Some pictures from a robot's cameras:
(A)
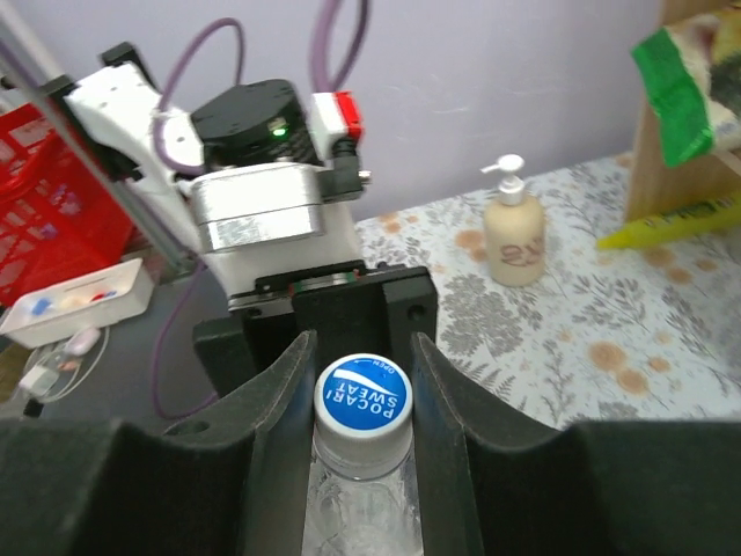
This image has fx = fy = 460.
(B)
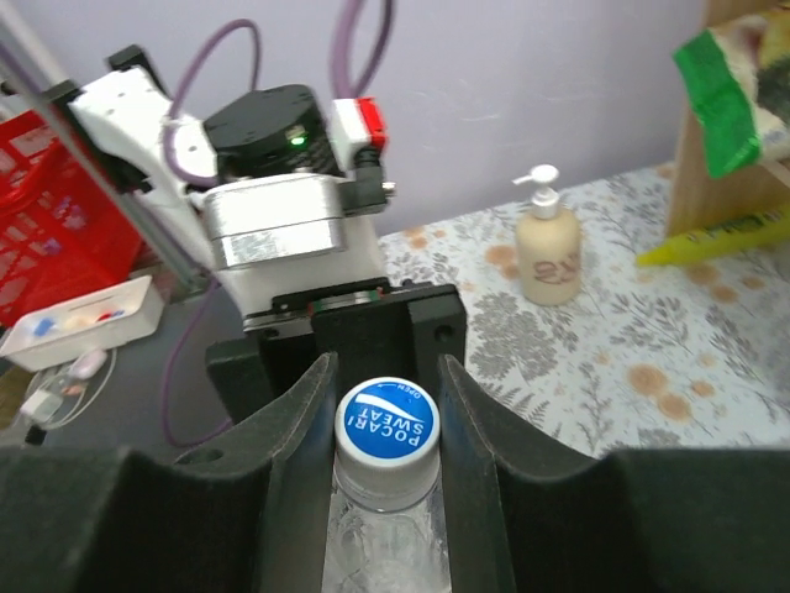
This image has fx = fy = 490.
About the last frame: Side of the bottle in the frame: right.
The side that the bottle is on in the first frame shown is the right.
